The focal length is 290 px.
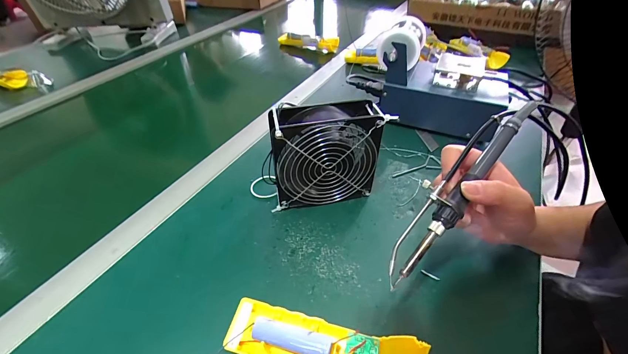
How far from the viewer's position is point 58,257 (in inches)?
61.18

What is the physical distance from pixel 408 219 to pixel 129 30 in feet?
3.12

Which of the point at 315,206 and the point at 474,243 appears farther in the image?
the point at 315,206

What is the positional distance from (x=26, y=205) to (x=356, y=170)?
5.739 feet

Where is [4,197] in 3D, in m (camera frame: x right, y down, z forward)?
(-1.417, 0.094, 1.333)

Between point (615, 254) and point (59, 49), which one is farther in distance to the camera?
point (59, 49)

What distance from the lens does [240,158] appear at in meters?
0.44

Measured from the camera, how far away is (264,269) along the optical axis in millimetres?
310

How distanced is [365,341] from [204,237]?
208 millimetres

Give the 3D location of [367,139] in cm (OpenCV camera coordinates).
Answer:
(5.8, -4.0, 31.4)

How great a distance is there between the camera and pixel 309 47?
29.42 inches

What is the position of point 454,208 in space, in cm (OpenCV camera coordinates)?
(11.8, 2.6, 24.3)

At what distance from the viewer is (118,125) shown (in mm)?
1067

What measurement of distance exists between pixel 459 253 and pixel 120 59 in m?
0.88

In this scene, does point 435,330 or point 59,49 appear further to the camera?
point 59,49

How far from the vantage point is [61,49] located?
0.79 meters

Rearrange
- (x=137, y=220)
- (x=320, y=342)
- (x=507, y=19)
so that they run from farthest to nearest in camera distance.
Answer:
(x=507, y=19)
(x=137, y=220)
(x=320, y=342)

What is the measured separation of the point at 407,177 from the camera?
0.41 meters

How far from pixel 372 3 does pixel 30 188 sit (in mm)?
1715

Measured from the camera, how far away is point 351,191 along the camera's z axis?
1.208 feet

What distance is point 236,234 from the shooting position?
1.130 ft

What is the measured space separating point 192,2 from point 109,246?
1.09 metres

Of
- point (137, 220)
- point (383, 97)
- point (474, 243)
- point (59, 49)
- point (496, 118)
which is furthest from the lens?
point (59, 49)
